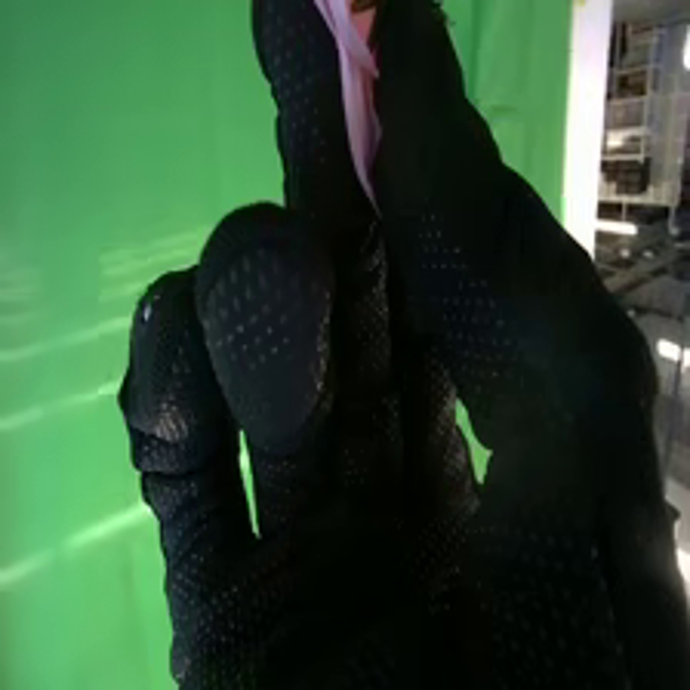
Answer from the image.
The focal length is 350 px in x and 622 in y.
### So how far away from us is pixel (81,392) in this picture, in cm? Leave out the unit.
59.7

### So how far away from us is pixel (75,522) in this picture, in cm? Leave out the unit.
62.0

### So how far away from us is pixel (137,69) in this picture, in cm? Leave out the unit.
57.0

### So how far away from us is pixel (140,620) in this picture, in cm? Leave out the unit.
68.0

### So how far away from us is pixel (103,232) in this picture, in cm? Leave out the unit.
57.9

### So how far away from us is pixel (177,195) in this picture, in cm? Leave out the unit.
61.5

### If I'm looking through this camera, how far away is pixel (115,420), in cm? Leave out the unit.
62.0

